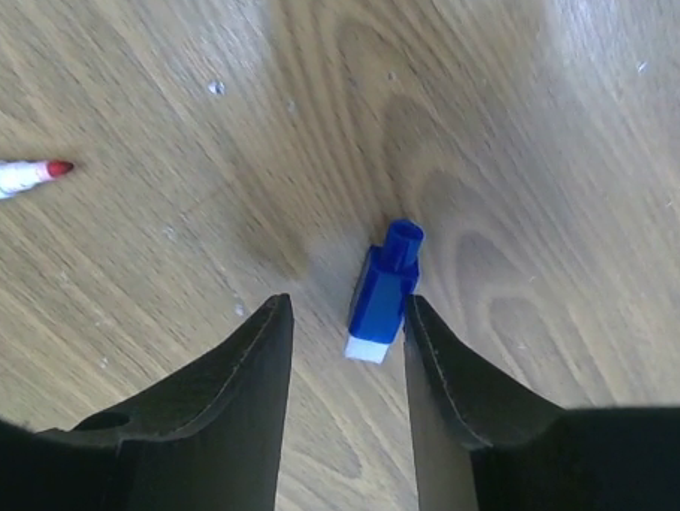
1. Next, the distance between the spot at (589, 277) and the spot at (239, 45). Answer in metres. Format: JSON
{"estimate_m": 0.108}
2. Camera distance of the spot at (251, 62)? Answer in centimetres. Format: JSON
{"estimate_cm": 13.0}
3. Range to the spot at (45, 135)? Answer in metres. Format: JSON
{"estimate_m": 0.142}
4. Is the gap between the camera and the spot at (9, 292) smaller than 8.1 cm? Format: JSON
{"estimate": false}
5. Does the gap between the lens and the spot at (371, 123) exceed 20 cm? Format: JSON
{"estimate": false}
